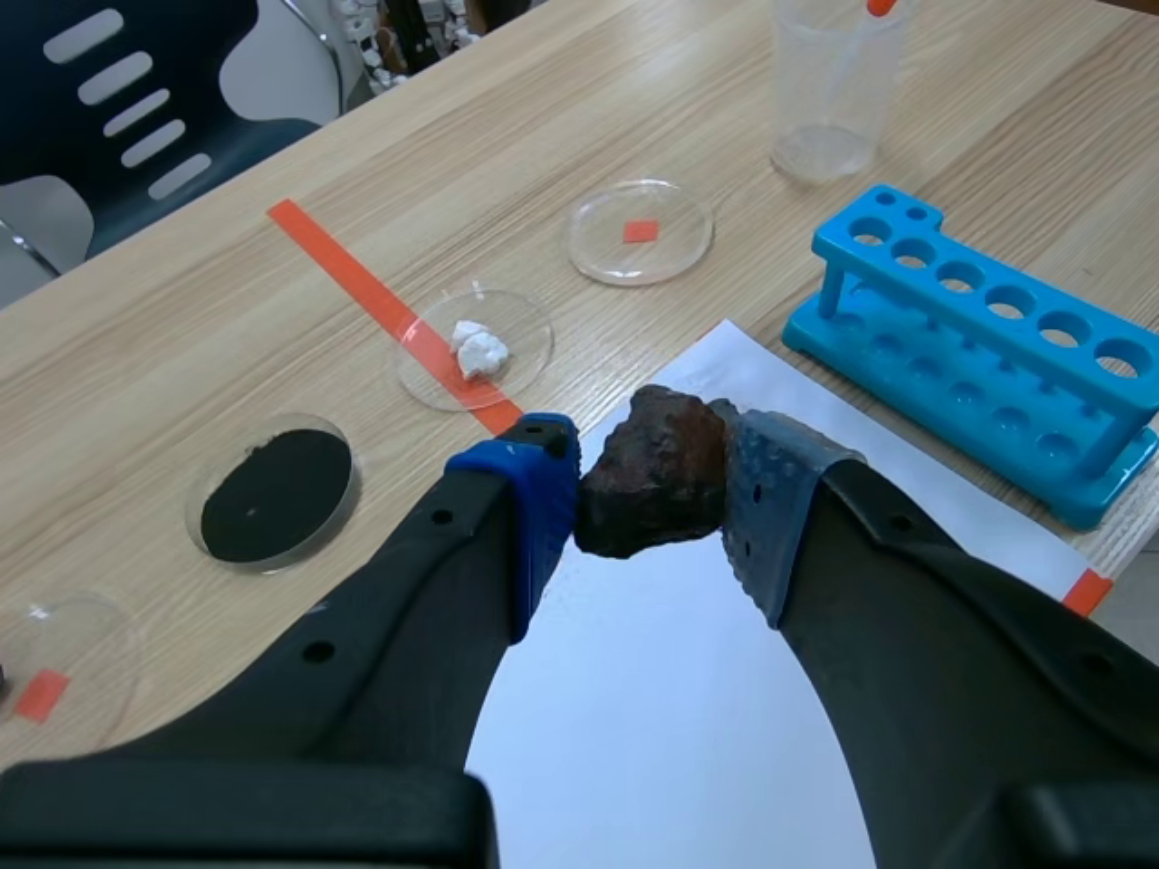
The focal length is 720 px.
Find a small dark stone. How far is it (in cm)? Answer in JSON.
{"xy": [654, 489], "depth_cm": 14.2}
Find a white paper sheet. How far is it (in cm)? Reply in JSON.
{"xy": [654, 732], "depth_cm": 27.8}
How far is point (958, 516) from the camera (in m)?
0.309
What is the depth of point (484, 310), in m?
0.424
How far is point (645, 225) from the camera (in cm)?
44.6
